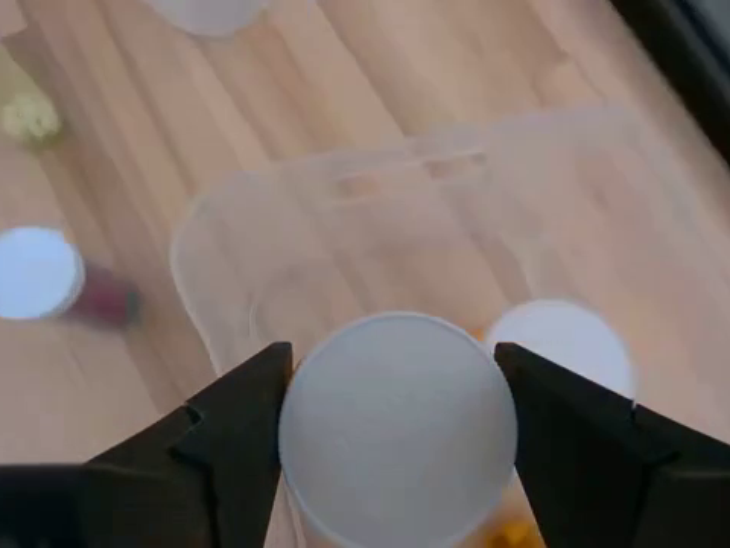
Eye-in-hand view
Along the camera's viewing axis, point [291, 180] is 0.209 metres out.
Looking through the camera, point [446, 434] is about 0.086 metres away.
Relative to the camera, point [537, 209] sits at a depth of 0.220 metres.
